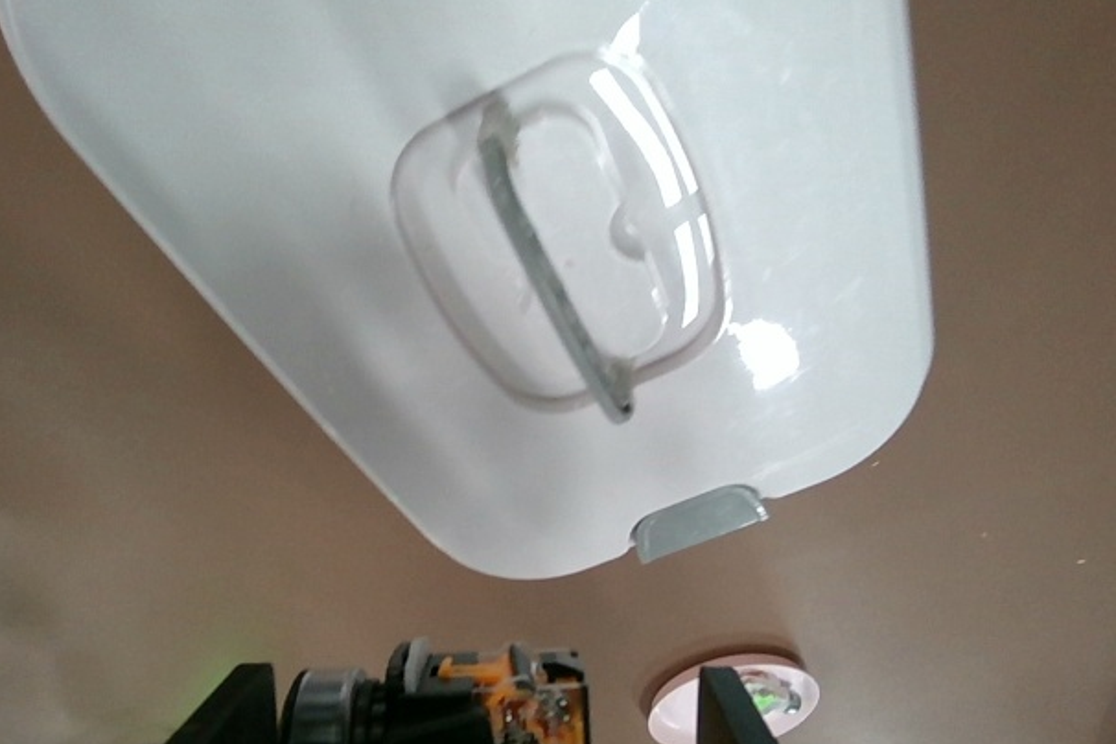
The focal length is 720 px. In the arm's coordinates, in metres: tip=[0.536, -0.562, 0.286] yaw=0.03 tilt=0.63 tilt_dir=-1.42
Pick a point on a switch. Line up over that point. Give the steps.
Switch: pixel (536, 733)
Going straight down, the gripper lands at: (487, 705)
Error right in the picture ≈ 0.011 m
Error up in the picture ≈ -0.006 m
Picture right, in the arm's axes = (cos(yaw), sin(yaw)) = (cos(0.03), sin(0.03)) = (1.000, 0.030)
Picture up, in the arm's axes = (-sin(yaw), cos(yaw)) = (-0.030, 1.000)
Move = error right × picture right + error up × picture up = 0.011 × (1.000, 0.030) + (-0.006) × (-0.030, 1.000) = (0.011, -0.006) m
Goal = tip + move = (0.536, -0.562) + (0.011, -0.006) = (0.547, -0.568) m
Length of the move = √(0.011² + (-0.006)²) = 0.013 m
Lined up before moving (within 0.02 m)? 0.013 < 0.02, so yes
